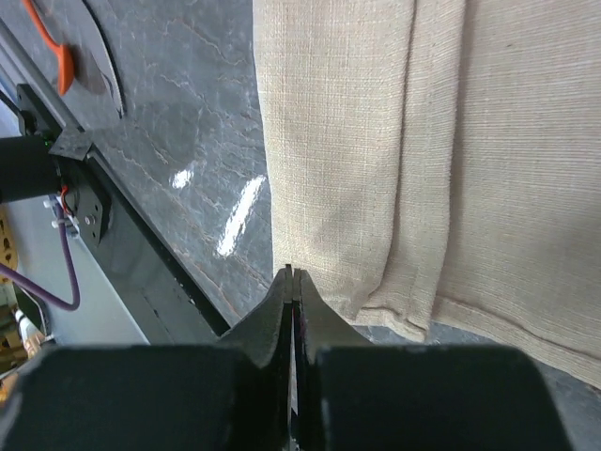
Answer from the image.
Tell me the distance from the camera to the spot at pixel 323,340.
Approximately 8 centimeters.

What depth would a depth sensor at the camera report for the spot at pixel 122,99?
28 centimeters from the camera.

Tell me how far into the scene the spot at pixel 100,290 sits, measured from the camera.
Around 44 centimeters.

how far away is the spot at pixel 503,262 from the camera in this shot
The spot at pixel 503,262 sits about 13 centimeters away.

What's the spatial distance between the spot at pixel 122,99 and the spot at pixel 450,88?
Looks like 25 centimeters.

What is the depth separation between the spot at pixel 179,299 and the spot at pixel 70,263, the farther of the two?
The spot at pixel 70,263 sits 12 centimeters further back.

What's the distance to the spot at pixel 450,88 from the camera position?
13 centimeters from the camera.

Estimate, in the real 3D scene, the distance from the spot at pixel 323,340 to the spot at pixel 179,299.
Around 26 centimeters, point to point.

